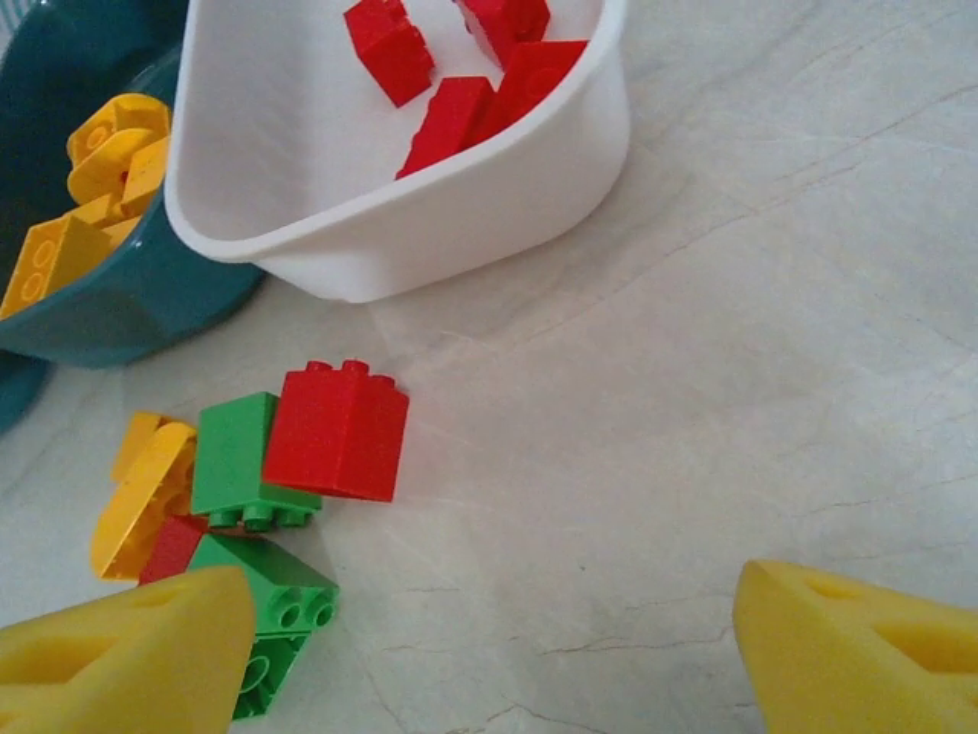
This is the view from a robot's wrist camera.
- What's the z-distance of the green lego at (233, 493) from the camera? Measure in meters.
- 0.199 meters
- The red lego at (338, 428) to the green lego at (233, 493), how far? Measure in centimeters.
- 4.5 centimeters
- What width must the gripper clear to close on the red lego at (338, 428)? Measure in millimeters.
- 44 millimeters
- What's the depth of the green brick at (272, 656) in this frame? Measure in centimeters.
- 19.7 centimeters
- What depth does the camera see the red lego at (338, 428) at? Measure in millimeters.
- 188 millimeters
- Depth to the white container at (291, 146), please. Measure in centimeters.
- 27.3 centimeters
